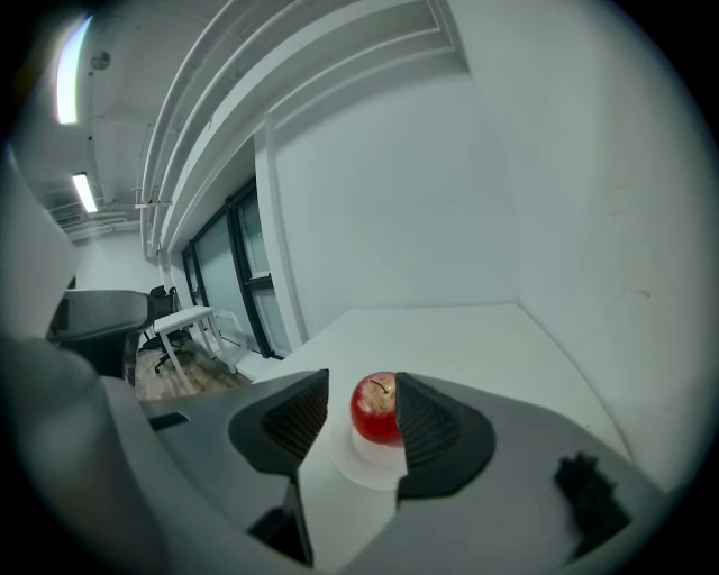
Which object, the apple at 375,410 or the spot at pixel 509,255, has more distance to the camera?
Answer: the spot at pixel 509,255
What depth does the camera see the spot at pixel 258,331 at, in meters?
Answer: 1.548 meters
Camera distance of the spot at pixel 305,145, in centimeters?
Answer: 60.5 centimeters
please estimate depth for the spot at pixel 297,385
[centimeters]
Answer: 8.3 centimeters
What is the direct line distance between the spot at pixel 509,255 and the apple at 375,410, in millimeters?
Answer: 549 millimeters
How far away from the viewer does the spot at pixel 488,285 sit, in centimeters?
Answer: 45.8 centimeters
